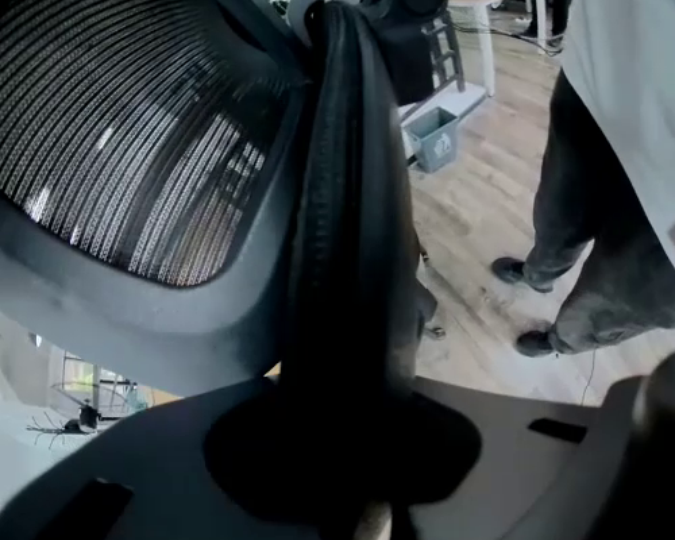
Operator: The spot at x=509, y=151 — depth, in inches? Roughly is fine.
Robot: ~37in
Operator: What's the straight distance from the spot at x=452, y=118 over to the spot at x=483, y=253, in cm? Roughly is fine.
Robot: ~77cm
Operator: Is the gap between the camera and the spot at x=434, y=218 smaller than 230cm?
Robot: yes
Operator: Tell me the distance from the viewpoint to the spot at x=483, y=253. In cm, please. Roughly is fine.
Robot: ~91cm
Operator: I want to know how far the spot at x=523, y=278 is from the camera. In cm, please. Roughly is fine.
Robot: ~72cm
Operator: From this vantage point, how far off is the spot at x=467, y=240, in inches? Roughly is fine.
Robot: ~38in
